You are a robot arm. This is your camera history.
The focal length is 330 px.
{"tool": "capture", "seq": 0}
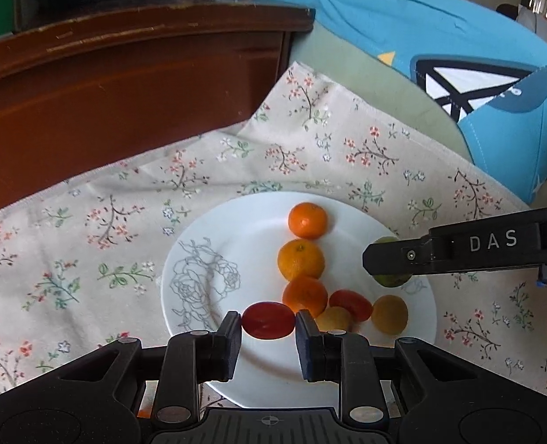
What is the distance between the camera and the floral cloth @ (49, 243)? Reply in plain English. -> That's 9.1 inches.
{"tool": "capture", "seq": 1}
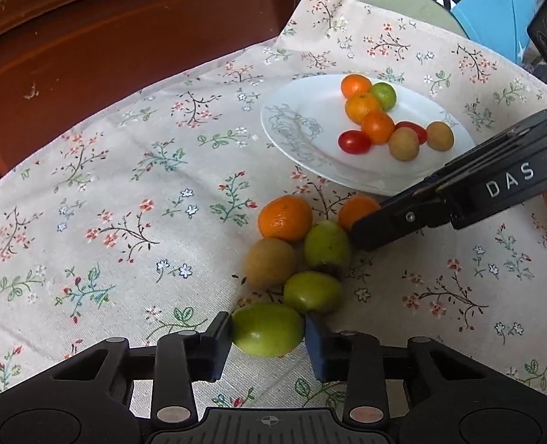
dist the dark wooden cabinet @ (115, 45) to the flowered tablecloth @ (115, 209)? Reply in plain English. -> Approximately 6.8 inches.
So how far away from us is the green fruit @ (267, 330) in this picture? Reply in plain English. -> Roughly 5.5 inches.
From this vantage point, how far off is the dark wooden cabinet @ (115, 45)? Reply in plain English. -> 10.3 inches or so.
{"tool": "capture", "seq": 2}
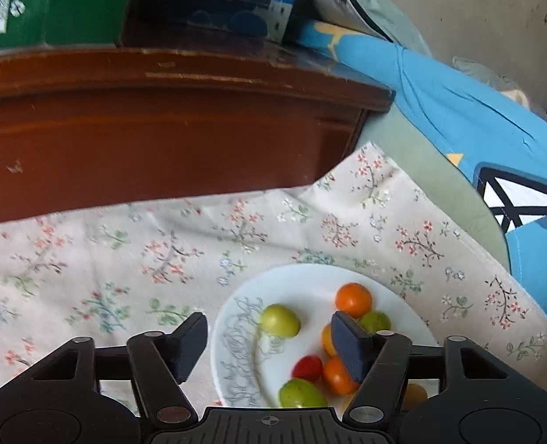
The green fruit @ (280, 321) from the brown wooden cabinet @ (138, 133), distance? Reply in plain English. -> It's about 7.7 inches.
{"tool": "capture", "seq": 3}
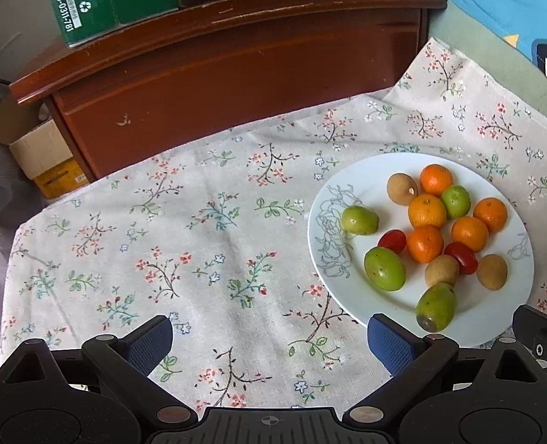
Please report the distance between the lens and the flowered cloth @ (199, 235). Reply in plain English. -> I'd estimate 11.5 inches.
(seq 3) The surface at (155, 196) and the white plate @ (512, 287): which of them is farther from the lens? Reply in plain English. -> The surface at (155, 196), by depth.
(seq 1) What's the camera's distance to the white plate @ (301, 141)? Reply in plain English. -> The white plate @ (301, 141) sits about 10.2 inches away.
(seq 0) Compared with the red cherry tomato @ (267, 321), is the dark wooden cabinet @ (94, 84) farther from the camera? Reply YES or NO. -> YES
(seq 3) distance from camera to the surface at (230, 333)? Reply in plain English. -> Its depth is about 9.0 inches.
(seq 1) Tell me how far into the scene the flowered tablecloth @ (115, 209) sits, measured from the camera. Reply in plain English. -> 8.8 inches, roughly.
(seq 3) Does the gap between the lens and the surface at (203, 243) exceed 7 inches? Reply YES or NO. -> YES
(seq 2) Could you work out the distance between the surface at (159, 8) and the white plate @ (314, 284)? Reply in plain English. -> The distance is about 17.7 inches.
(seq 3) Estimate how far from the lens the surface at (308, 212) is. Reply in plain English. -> Approximately 11.7 inches.
